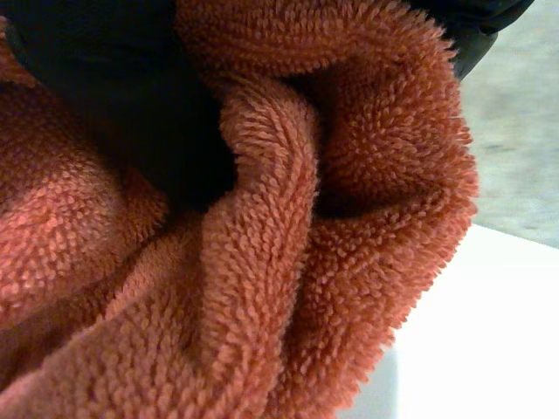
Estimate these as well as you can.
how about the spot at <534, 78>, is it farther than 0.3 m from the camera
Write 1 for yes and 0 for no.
1
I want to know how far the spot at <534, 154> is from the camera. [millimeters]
Roughly 440 mm from the viewpoint.
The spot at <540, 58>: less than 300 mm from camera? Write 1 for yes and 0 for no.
0
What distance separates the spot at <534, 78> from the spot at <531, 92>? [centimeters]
Roughly 1.6 cm.
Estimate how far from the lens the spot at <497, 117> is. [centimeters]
Approximately 44.3 cm.
